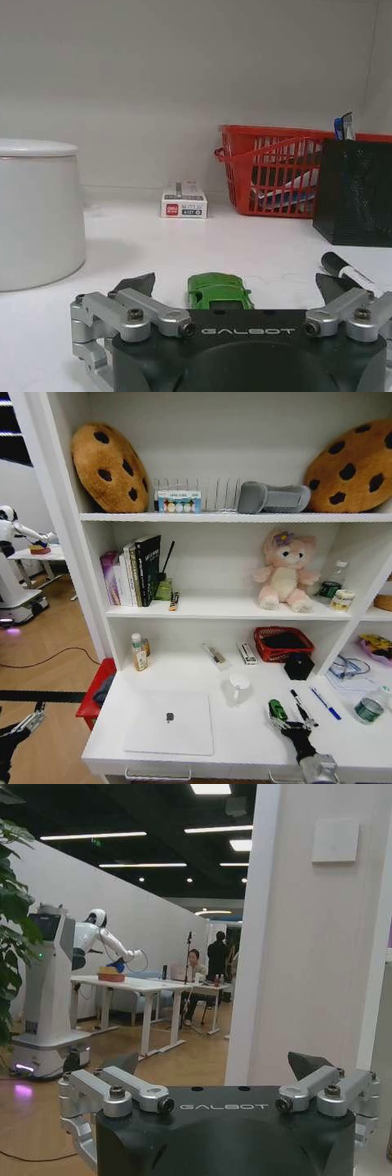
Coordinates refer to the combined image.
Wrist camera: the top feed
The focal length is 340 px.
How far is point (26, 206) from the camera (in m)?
0.217
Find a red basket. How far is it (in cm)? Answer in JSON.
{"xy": [285, 178], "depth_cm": 43.4}
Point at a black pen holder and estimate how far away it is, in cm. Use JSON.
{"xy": [362, 193], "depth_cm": 34.7}
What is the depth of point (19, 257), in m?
0.225
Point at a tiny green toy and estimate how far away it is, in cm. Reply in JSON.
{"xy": [220, 290], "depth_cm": 20.3}
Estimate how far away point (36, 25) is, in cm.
52.3
